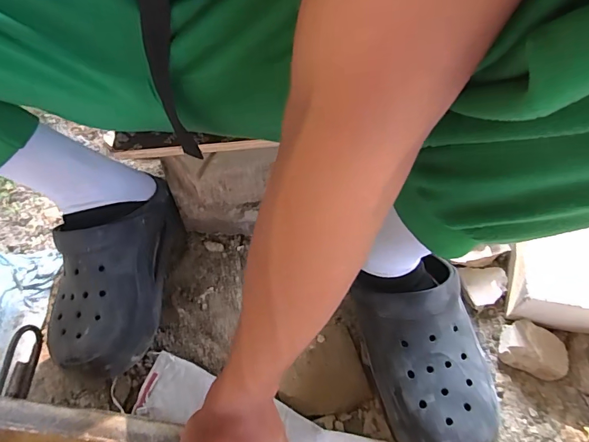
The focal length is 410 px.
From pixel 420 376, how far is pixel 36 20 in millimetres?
442

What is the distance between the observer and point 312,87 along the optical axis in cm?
16.3

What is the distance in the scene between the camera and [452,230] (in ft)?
0.93

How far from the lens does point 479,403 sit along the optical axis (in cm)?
38.3

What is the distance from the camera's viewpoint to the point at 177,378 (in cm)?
45.9

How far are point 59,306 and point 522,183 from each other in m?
0.46

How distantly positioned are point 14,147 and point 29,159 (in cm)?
2.1

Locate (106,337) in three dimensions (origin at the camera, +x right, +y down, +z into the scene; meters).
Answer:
(-0.195, 0.121, 0.430)

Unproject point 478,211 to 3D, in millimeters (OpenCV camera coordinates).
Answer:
(111, -6, 249)

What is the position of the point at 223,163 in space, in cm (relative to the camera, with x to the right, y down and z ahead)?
(-8.3, -6.7, 48.2)

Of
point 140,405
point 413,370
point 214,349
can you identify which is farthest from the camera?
point 214,349

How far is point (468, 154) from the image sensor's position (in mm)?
242

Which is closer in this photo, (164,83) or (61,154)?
(164,83)

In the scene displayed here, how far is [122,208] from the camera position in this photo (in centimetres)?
49.5

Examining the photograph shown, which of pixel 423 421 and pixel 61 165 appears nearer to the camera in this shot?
pixel 423 421

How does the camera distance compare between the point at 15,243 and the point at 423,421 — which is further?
the point at 15,243

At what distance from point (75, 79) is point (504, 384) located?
0.53 m

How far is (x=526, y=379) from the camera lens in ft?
1.53

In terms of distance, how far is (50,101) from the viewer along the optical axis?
1.313ft

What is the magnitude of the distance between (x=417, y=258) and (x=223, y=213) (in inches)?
9.83

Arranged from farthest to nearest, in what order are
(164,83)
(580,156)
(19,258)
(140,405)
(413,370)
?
1. (19,258)
2. (140,405)
3. (413,370)
4. (164,83)
5. (580,156)

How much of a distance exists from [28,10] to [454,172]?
33.2cm

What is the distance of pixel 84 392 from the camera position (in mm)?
476
